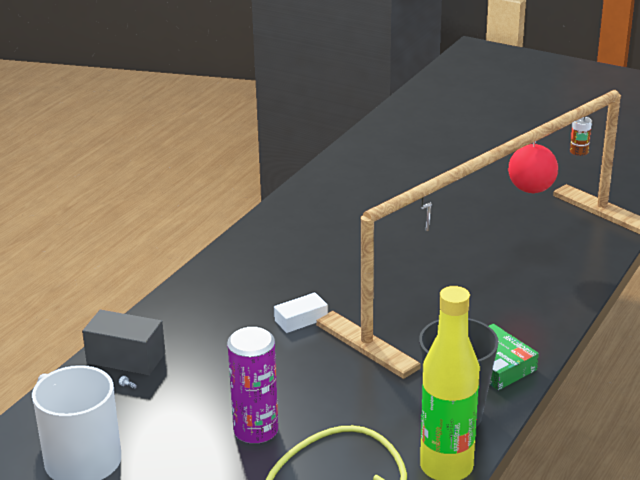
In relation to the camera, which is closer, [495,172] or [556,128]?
[556,128]

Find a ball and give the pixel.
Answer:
(533, 168)

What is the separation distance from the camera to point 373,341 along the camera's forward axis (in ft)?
5.273

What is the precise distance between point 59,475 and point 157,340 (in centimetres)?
24.0

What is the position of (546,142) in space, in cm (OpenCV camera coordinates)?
(37.9, -16.3, 210.1)

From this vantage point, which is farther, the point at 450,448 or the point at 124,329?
the point at 124,329

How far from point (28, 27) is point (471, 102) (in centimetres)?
220.4

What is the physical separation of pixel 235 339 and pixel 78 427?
196 millimetres

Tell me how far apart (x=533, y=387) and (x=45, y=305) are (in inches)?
63.67

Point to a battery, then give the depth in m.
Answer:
(580, 136), 1.772 m

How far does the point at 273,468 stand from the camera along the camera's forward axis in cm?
141.3

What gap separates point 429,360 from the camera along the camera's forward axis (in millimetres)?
1341

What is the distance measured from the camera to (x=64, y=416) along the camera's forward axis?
135.3 centimetres

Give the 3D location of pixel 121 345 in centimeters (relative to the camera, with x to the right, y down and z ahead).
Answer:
(-24.7, 13.1, 156.1)

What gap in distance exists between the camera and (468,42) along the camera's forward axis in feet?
8.115

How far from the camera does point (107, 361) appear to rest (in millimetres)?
1583

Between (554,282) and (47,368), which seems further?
(47,368)

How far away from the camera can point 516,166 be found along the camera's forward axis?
5.584 ft

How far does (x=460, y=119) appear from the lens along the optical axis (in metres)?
2.180
